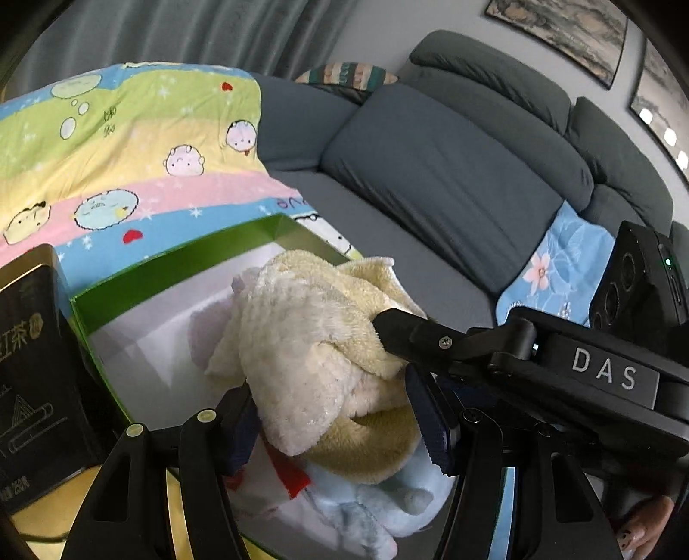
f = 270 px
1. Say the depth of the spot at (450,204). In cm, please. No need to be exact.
51 centimeters
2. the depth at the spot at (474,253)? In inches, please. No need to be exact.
20 inches
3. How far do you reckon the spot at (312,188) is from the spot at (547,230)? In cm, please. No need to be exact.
53 centimeters
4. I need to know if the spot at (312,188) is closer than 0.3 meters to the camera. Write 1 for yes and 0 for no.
0
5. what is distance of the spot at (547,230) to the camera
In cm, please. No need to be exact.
44 centimeters
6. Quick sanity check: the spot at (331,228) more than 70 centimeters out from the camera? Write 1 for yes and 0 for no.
0
